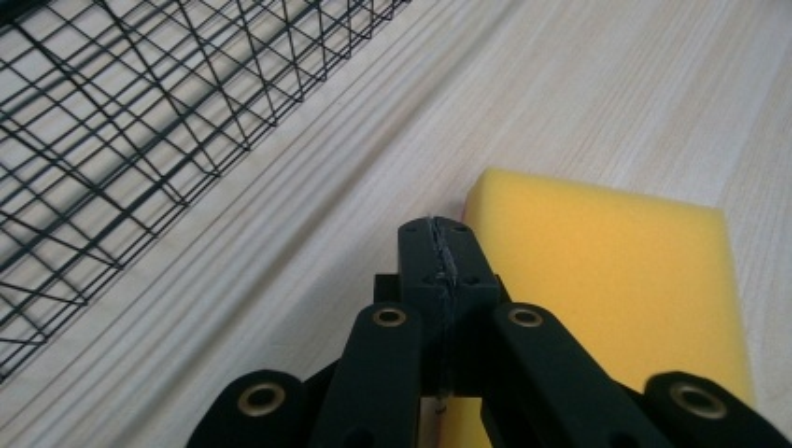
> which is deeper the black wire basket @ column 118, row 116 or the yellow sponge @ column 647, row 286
The black wire basket
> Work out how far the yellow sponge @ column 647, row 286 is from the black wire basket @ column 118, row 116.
6.9 inches
